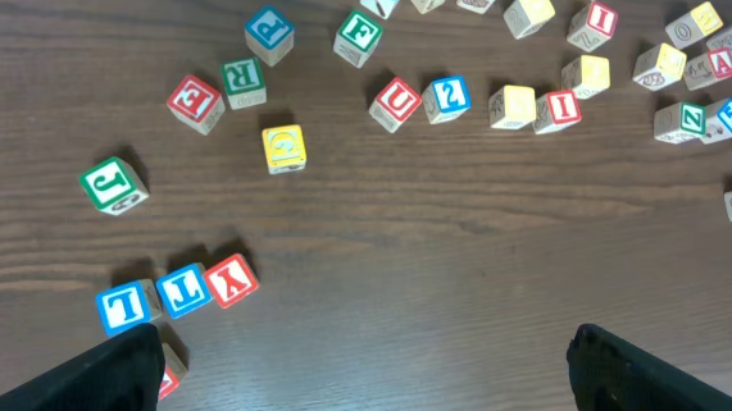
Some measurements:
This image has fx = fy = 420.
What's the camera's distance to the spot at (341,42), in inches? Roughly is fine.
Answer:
14 inches
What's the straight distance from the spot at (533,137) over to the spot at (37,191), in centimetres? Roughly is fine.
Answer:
43 centimetres
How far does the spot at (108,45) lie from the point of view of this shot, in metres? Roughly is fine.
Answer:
0.34 metres
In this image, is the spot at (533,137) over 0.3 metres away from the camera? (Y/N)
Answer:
Y
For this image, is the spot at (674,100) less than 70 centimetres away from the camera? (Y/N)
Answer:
Y
